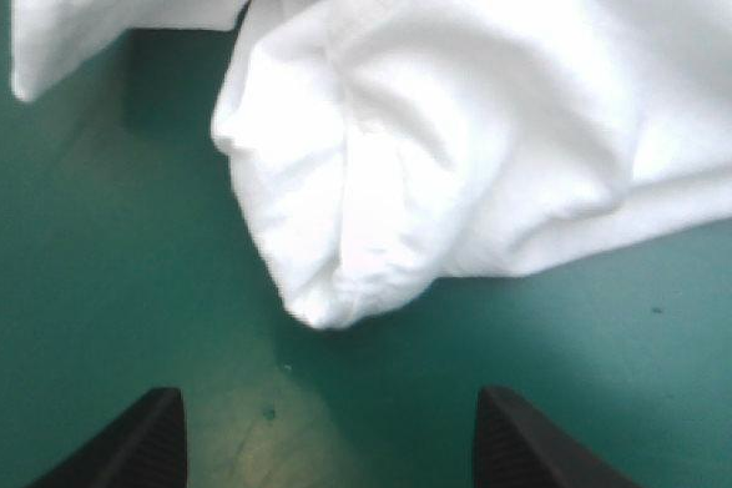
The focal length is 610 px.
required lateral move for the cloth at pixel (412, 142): right
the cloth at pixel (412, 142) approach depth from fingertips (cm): 3.5
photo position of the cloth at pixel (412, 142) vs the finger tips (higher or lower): higher
